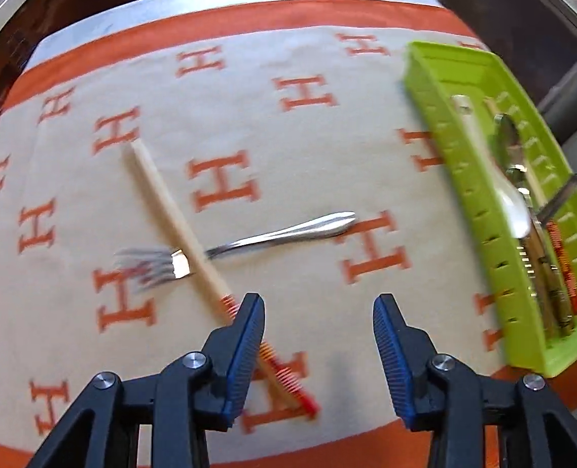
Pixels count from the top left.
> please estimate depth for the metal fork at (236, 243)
20.6 cm.
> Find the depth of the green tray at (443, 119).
21.8 cm.
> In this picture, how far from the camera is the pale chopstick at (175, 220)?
21.1 cm.
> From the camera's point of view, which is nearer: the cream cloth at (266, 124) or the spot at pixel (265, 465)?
The spot at pixel (265, 465).
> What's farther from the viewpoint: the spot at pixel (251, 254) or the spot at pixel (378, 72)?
The spot at pixel (378, 72).
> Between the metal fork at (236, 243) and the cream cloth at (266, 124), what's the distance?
10.5 cm.
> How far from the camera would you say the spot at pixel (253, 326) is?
10.6 cm.
